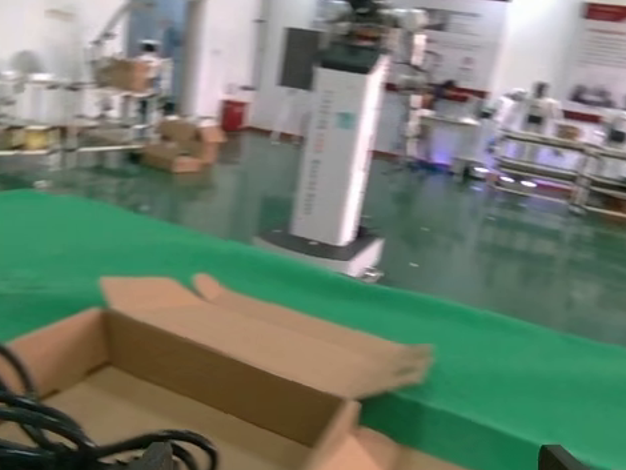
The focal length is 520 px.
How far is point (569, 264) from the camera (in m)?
3.927
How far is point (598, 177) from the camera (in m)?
5.701
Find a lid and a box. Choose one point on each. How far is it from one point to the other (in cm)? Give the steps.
Lid: at (349, 364), depth ≈ 50.2 cm
Box: at (264, 377), depth ≈ 41.2 cm
Offset across the image ≈ 7.4 cm
Depth offset = 50.2 - 41.2 = 9.0 cm
Total distance = √(offset across the image² + depth offset²) = √(7.4² + 9.0²) = 11.7 cm
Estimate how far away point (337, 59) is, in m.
2.409
